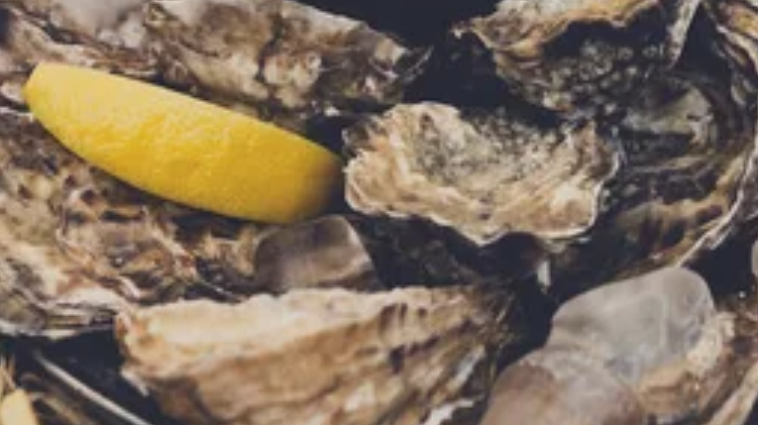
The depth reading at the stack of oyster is 42.8 cm.
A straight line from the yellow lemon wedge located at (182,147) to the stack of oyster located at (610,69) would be 9.8 cm long.
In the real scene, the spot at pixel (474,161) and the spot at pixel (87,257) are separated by 9.1 cm, point to point.
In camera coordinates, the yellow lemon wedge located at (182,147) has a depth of 42.6 cm.
